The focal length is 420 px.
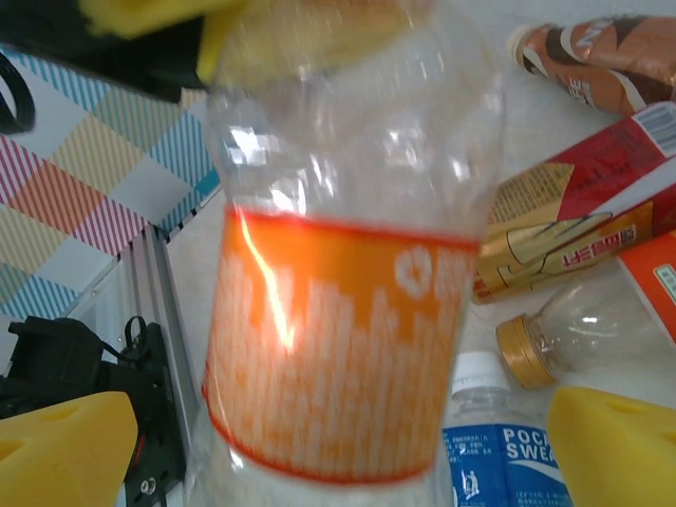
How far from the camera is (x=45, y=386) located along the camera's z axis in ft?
1.068

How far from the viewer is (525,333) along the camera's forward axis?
22.1 centimetres

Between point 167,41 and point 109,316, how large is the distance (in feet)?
1.879

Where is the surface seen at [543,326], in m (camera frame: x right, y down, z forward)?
(0.113, 0.039, 0.222)

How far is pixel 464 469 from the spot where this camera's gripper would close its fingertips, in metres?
0.126

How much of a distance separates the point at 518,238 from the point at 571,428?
16.0cm

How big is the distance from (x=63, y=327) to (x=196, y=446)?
0.157m

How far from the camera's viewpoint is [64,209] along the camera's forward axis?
0.587 m

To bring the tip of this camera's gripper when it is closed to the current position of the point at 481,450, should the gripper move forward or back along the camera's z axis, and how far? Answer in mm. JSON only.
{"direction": "forward", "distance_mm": 95}

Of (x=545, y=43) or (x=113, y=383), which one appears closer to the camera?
(x=545, y=43)

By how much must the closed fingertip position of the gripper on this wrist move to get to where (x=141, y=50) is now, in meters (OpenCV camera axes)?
(-0.049, -0.086, 0.010)

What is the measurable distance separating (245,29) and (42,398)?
34.8 centimetres

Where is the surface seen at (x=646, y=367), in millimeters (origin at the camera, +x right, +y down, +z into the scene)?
(167, 60, 219)

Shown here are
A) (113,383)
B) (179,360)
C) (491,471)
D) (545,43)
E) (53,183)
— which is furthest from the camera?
(53,183)

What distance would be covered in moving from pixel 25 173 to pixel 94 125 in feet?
0.360

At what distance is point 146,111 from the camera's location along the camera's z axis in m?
0.556

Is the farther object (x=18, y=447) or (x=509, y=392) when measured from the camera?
(x=509, y=392)

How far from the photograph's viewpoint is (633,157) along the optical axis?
209mm

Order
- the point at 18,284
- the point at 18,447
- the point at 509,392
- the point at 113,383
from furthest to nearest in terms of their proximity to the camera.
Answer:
the point at 18,284 > the point at 113,383 > the point at 509,392 > the point at 18,447

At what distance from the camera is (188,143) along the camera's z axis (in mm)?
608

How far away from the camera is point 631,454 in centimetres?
6.8

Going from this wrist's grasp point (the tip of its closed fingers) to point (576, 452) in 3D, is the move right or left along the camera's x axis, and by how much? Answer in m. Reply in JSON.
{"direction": "right", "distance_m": 0.048}

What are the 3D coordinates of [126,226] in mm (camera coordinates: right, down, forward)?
(-322, -44, 642)

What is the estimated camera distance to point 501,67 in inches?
14.95

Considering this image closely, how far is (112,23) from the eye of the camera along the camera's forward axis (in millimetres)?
83

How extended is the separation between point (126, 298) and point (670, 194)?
1.961 feet

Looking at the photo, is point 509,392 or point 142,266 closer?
point 509,392
